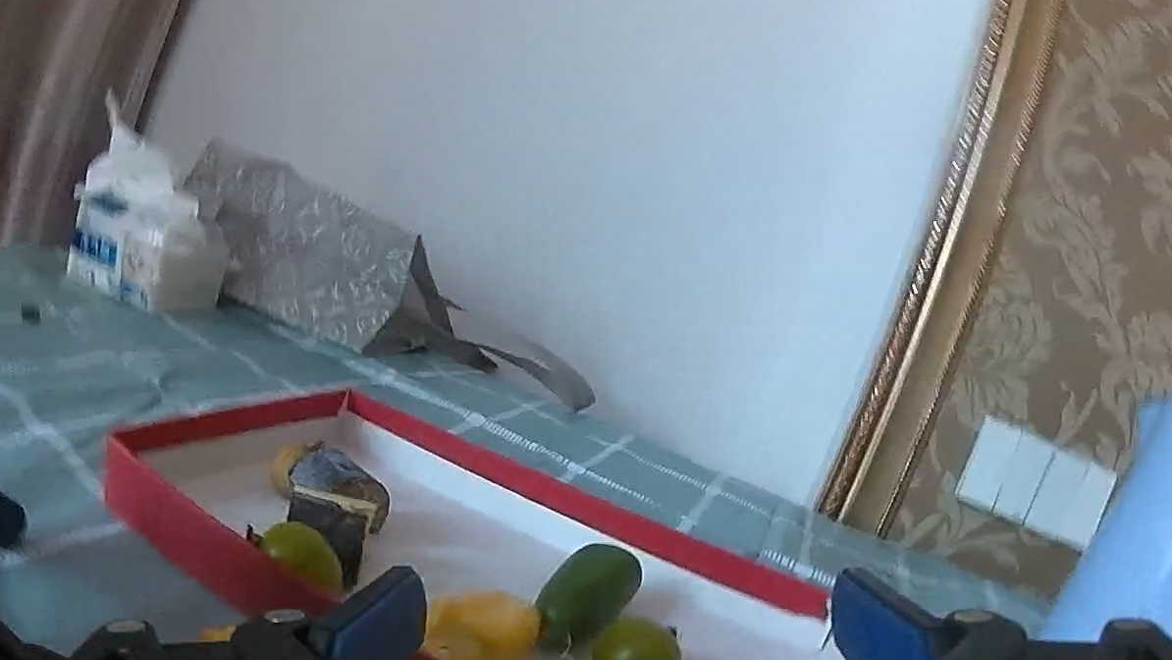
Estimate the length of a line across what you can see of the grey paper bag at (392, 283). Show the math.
True size: about 11.1 cm
Endpoints: (356, 351), (418, 236)
Apparent size = sqrt((418 - 356)^2 + (351 - 236)^2) = 131 px
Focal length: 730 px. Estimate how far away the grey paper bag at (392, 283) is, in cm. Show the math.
Depth = focal length * true size / apparent size = 730 * 11.1 / 131 = 61.9 cm
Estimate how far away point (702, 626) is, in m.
0.36
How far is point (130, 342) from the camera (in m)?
0.43
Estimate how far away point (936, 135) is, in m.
0.76
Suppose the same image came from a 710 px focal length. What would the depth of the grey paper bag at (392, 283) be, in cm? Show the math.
Depth = focal length * true size / apparent size = 710 * 11.1 / 131 = 60.2 cm
